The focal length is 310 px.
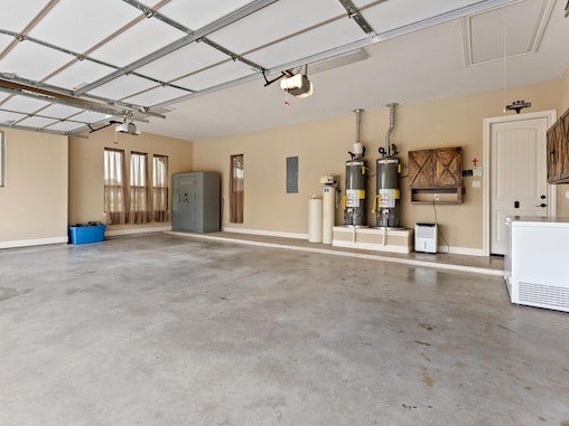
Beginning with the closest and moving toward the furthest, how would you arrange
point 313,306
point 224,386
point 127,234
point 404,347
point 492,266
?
point 224,386
point 404,347
point 313,306
point 492,266
point 127,234

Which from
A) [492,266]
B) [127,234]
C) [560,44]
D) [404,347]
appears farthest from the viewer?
[127,234]

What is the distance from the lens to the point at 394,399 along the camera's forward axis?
74.6 inches

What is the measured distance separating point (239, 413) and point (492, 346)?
2141 millimetres

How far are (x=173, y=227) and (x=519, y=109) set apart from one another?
9.19 meters

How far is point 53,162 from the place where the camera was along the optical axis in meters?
7.33

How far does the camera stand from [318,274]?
489 centimetres

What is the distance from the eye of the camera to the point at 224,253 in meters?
6.66

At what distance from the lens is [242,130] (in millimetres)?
8976

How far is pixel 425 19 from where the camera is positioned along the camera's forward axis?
9.32 ft

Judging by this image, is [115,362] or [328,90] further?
[328,90]

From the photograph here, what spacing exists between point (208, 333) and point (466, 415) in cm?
195

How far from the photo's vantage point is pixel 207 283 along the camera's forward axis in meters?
4.33

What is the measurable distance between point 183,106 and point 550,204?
7.11 m

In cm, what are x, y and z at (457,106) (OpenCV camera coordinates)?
(335, -207, 615)

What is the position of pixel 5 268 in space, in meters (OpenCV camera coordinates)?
(-4.68, 0.93, 4.98)

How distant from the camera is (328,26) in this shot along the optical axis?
9.62 feet

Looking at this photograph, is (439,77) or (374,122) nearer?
(439,77)

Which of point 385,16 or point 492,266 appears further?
point 492,266

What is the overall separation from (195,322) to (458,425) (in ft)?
7.24

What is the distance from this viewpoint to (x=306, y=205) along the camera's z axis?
825 cm

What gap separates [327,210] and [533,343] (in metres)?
4.93

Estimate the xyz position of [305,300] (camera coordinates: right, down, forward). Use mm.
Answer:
(236, 1033, 3687)
